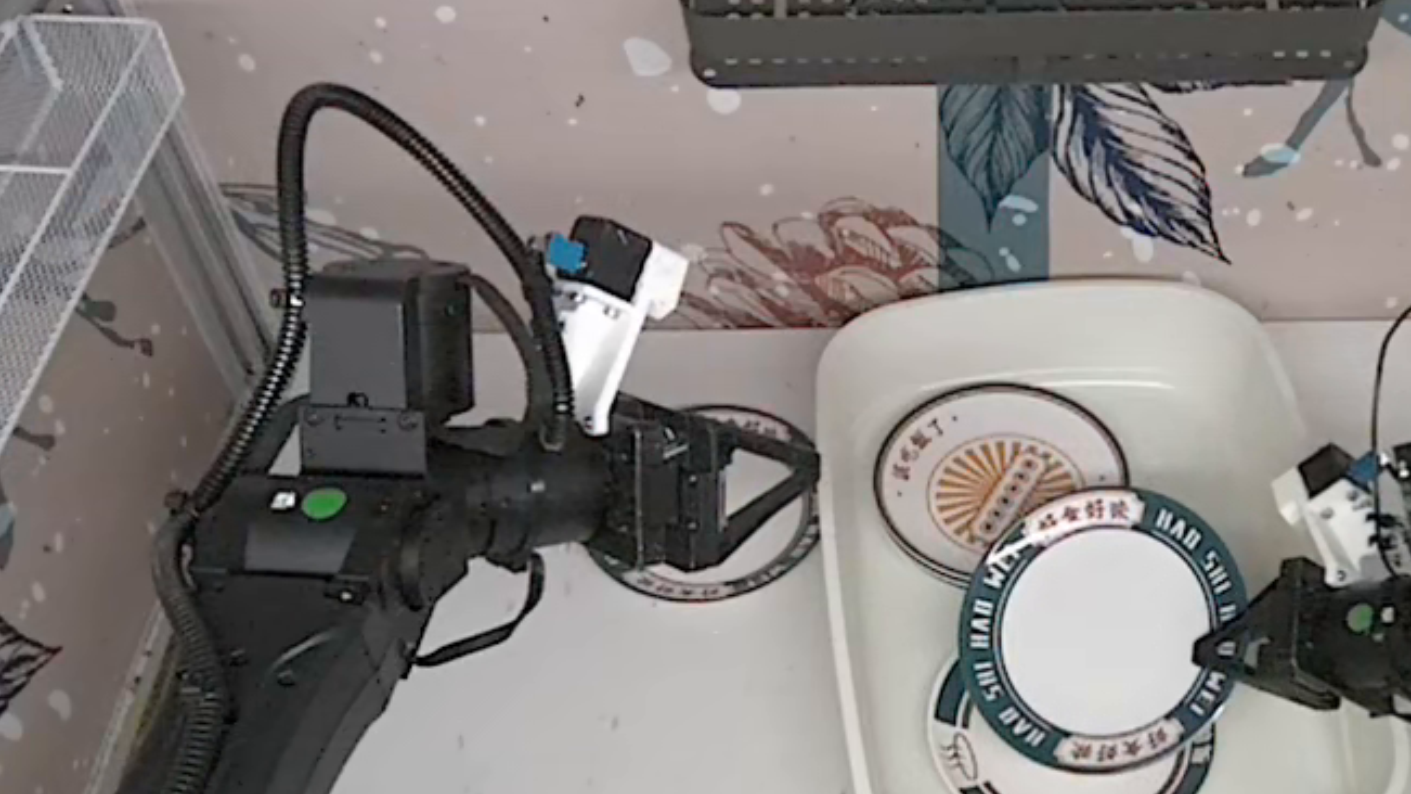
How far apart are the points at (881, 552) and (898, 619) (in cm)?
5.9
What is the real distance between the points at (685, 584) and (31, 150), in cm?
47.2
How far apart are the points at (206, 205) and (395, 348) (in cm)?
67.1
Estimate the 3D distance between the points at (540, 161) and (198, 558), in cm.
64.8
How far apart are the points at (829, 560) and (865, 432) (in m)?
0.180
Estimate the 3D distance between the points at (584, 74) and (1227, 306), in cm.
48.6
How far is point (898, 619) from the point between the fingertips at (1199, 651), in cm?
21.6
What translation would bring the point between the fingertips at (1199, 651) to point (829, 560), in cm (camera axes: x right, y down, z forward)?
-22.5, -5.2, 4.9
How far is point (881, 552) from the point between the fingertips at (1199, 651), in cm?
25.3
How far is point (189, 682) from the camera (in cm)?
51.5
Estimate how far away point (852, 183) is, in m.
1.181
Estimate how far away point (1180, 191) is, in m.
1.195
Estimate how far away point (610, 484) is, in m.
0.691
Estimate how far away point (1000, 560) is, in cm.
99.6
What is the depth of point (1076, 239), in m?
1.217
